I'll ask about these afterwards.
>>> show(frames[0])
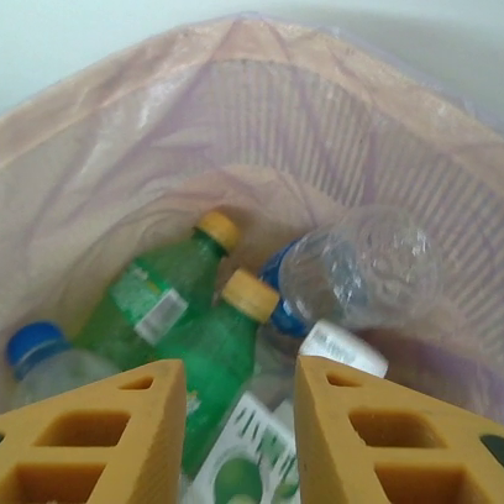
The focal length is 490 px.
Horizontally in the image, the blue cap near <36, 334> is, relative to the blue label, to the left.
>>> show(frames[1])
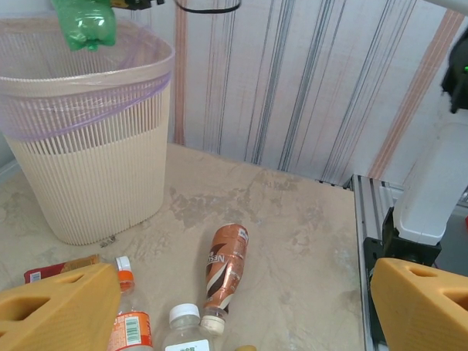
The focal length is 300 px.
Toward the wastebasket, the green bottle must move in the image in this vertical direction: down.
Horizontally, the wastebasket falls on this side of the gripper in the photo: left
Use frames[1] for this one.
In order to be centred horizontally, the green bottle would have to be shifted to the right.
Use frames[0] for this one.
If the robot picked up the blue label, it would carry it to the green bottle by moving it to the left in the frame.
